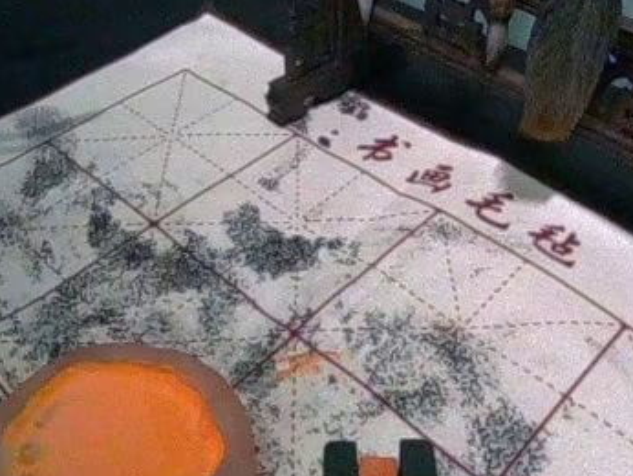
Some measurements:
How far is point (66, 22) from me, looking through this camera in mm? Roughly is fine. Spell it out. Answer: four hundred ninety-nine millimetres
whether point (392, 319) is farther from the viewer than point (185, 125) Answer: no
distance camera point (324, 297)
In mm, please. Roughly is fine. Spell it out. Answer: three hundred sixteen millimetres
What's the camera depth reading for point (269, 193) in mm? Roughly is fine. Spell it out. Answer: three hundred sixty-nine millimetres
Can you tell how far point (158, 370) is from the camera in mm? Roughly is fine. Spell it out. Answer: two hundred seventy-seven millimetres
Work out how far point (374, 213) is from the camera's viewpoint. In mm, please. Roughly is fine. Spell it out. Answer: three hundred fifty-five millimetres
